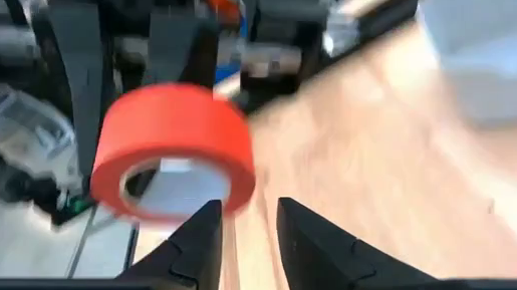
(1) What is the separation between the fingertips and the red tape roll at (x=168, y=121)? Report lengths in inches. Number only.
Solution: 1.6
